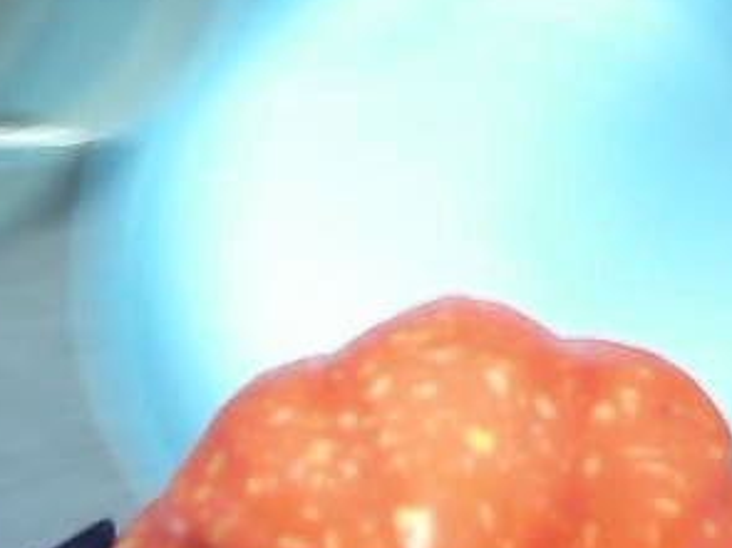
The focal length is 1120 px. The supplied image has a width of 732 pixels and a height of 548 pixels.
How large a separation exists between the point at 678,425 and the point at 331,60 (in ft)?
0.67

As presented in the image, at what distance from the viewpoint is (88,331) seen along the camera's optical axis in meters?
0.32

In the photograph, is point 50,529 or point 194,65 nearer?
point 194,65

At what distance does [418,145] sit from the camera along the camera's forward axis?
30.7 centimetres

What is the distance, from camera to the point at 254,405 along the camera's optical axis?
11.4cm

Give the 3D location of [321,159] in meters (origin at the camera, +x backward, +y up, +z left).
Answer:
(-0.309, 0.031, 0.012)

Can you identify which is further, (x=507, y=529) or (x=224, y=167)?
(x=224, y=167)

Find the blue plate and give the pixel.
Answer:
(499, 167)

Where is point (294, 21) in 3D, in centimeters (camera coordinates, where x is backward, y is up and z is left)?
(-29.2, 6.4, 1.8)

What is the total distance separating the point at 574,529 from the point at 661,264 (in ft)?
0.69

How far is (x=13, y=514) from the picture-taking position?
329 mm

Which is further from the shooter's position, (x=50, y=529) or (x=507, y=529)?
(x=50, y=529)

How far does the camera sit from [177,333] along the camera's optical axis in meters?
0.31

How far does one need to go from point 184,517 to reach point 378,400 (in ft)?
0.07

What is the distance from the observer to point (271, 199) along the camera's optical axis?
0.31m

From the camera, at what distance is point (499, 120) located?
0.30m

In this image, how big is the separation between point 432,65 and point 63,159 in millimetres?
105

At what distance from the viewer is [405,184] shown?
0.31m
